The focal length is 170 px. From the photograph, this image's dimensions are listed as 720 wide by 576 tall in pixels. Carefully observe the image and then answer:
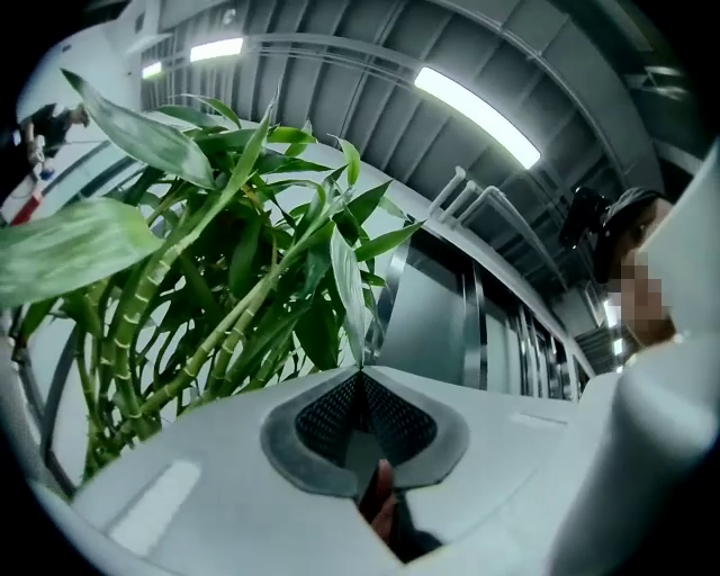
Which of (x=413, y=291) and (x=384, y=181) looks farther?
(x=384, y=181)

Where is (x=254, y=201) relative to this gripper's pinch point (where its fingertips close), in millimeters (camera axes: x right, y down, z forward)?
(-156, -171, 94)

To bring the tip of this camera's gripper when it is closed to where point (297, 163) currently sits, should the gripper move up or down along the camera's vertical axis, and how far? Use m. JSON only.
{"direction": "up", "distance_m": 0.321}

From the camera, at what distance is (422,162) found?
1518 millimetres

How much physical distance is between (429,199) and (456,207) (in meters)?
0.52

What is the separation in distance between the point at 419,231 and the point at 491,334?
100.0cm

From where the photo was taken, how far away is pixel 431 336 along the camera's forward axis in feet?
2.95

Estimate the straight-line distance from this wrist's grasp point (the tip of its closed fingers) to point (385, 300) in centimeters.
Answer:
67.8

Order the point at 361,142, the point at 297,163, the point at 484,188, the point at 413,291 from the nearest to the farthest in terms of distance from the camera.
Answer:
1. the point at 297,163
2. the point at 413,291
3. the point at 484,188
4. the point at 361,142

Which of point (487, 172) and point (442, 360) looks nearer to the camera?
point (442, 360)

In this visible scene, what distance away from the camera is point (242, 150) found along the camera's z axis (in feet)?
0.56

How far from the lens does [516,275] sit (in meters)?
1.82

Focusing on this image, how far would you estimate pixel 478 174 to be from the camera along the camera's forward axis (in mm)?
1385

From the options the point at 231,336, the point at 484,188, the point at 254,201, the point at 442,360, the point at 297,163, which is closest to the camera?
the point at 231,336

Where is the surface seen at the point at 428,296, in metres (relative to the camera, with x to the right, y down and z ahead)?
(0.443, 0.076, 1.050)

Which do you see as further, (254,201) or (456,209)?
(456,209)

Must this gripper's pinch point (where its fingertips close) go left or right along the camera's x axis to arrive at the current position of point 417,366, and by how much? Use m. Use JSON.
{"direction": "right", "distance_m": 0.287}

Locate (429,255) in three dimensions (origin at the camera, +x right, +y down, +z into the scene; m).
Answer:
(0.553, -0.230, 1.281)

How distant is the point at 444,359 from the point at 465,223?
5.322 feet

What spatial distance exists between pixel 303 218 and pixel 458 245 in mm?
1594

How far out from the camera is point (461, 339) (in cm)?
97.2

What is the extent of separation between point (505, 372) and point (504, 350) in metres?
0.19

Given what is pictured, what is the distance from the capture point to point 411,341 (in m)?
0.84

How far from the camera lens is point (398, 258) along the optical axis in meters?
0.96

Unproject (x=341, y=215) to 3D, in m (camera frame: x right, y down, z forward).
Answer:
(-0.033, -0.126, 0.292)

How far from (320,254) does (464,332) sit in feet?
3.76

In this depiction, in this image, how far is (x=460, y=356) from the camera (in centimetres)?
90.5
